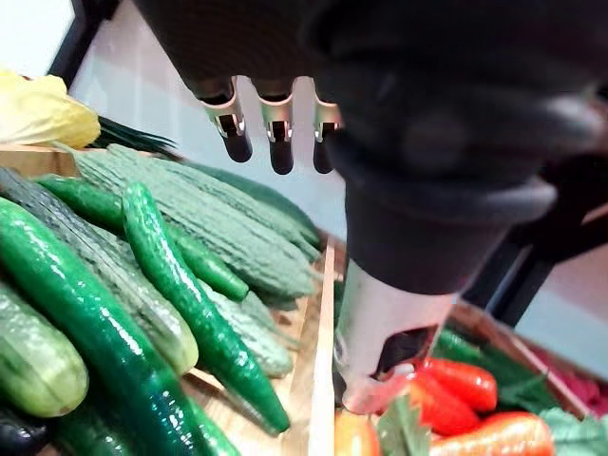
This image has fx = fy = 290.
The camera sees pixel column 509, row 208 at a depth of 5.3 centimeters.
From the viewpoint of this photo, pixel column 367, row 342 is 8.2 centimeters away.
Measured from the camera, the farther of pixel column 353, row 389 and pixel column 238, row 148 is pixel column 238, row 148.
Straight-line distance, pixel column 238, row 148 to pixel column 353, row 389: 14.1 centimeters.
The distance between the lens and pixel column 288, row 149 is 18.4 centimeters.
